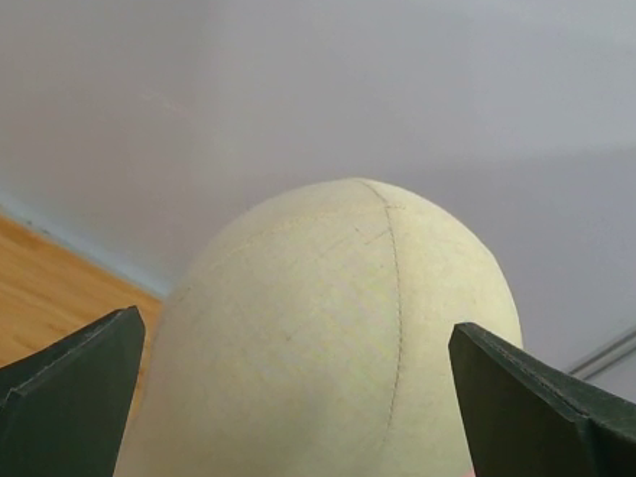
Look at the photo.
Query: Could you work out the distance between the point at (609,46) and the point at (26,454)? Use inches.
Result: 30 in or so.
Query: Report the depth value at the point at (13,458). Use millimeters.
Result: Looks like 81 mm.
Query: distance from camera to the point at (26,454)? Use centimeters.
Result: 8 cm.
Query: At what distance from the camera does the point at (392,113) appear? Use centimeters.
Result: Around 70 cm.
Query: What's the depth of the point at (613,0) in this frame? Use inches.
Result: 26 in.
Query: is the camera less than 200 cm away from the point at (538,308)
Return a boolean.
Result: true
